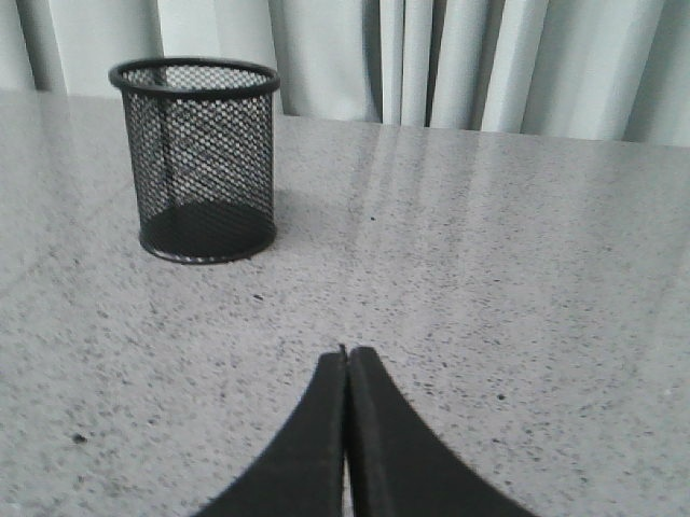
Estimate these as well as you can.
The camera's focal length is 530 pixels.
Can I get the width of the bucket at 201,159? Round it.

Somewhere near 7 cm.

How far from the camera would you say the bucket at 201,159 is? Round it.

Close to 27 cm.

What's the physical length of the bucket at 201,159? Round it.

My estimate is 13 cm.

